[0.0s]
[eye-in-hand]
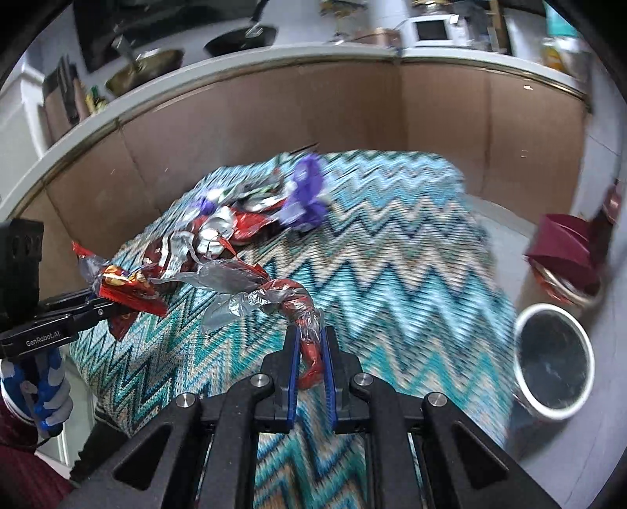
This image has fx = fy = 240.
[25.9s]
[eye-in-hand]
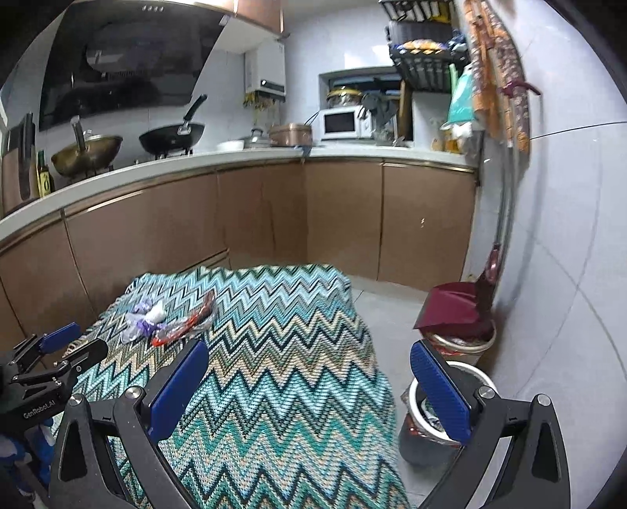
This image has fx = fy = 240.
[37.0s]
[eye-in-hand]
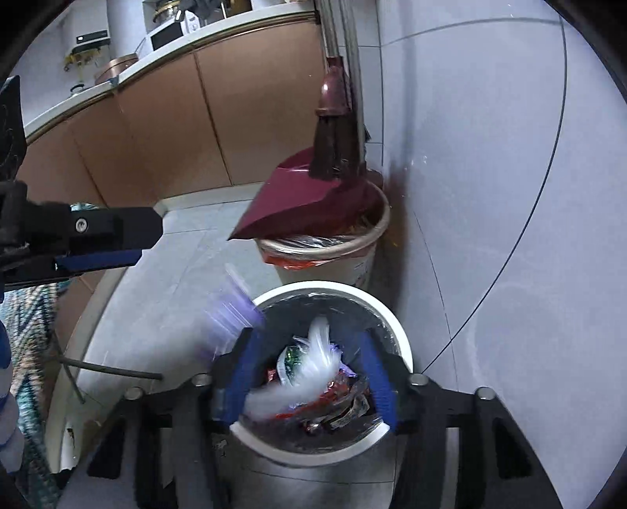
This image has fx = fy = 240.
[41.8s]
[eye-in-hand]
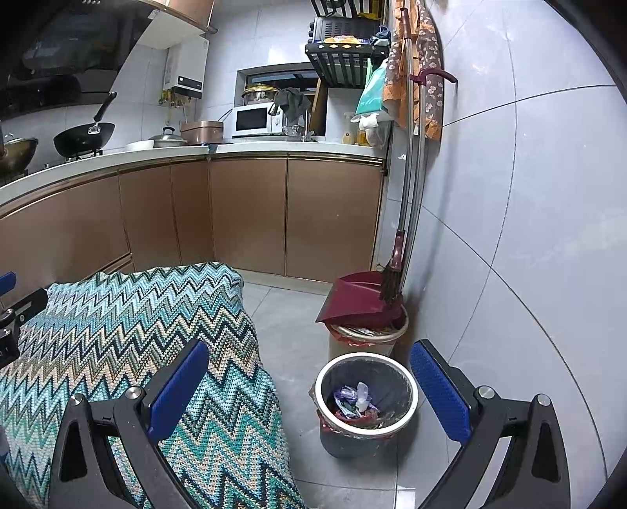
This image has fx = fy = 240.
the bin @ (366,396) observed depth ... 0.592 metres
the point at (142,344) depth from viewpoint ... 0.313 metres
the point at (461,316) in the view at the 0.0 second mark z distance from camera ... 0.170 metres
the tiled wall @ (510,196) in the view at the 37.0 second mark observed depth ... 0.119 metres
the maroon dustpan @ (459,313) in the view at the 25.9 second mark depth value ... 0.659 metres
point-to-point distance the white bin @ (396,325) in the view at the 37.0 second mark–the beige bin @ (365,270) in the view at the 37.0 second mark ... 0.205 metres
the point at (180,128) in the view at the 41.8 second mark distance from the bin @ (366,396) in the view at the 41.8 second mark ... 1.896 metres
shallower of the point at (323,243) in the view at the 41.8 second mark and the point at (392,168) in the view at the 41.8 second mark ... the point at (392,168) in the view at the 41.8 second mark
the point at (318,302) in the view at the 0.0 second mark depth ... 0.216 metres
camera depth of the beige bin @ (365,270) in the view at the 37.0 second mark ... 0.481 metres
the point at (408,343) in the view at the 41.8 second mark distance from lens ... 0.794 metres
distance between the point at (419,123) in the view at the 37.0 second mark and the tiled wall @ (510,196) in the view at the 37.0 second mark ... 0.238 metres
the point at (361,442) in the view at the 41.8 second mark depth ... 0.497 metres
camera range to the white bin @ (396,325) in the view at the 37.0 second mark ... 0.289 metres
